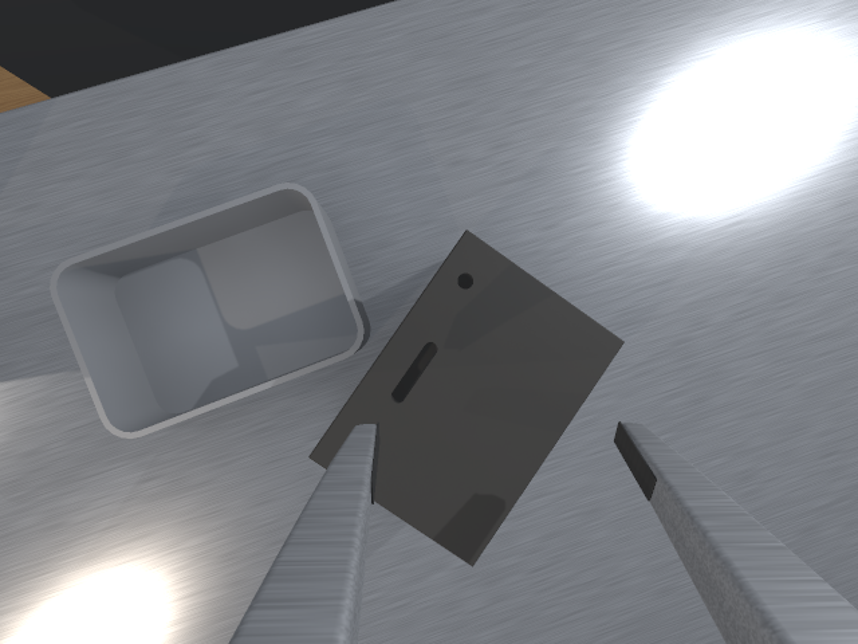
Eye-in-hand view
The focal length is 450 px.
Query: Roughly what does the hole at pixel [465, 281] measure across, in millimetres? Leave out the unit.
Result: 6
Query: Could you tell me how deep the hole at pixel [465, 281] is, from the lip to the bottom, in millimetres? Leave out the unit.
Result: 6
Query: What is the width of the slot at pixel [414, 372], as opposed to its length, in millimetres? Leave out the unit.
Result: 5
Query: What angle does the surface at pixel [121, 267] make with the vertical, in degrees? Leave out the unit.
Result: 0
